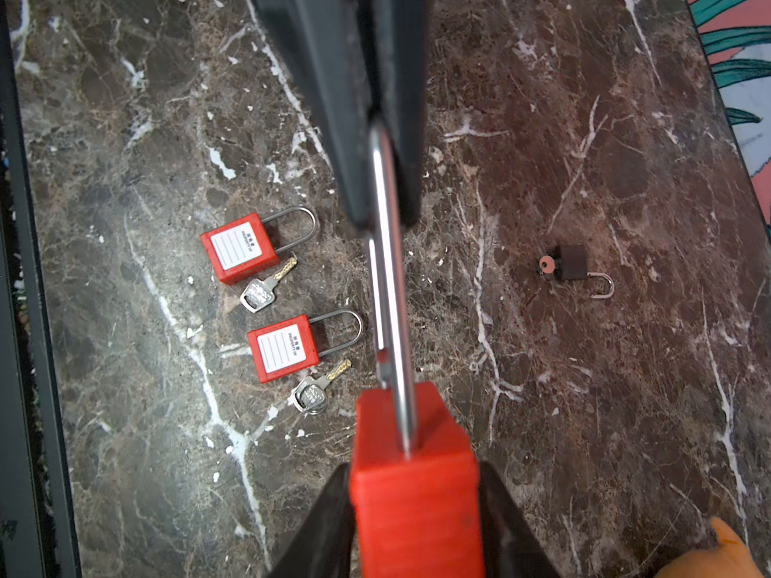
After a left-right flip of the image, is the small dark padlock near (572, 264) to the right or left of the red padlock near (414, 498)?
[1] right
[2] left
2
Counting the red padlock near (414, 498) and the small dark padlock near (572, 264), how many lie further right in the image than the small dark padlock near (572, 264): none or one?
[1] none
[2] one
1
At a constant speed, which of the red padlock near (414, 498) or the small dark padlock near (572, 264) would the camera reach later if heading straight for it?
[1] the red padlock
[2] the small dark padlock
2
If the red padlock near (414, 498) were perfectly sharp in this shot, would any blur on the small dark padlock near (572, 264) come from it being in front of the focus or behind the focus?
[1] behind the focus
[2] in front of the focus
1
